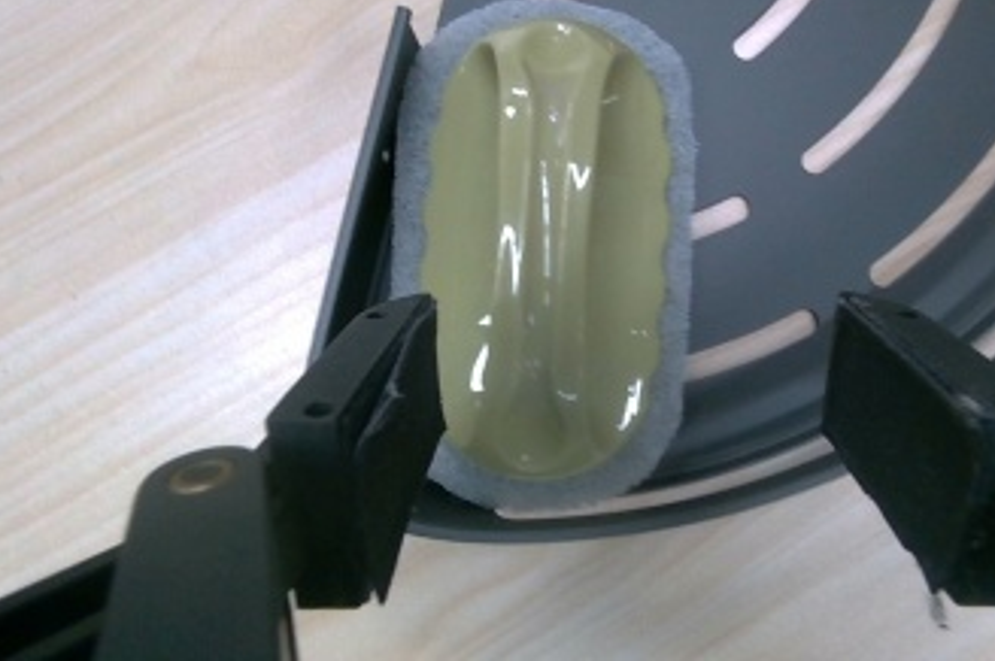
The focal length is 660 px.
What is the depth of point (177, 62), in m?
0.192
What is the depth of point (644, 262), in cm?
16.7
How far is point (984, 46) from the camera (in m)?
0.201
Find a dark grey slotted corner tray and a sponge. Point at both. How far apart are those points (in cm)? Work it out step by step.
Dark grey slotted corner tray: at (826, 222), depth: about 20.0 cm
Sponge: at (544, 140), depth: about 15.2 cm
Gap across the image: about 8.5 cm
Depth gap = 20.0 - 15.2 = 4.8 cm
Straight-line distance = sqrt(gap across the image^2 + depth gap^2) = sqrt(8.5^2 + 4.8^2) = 9.8 cm
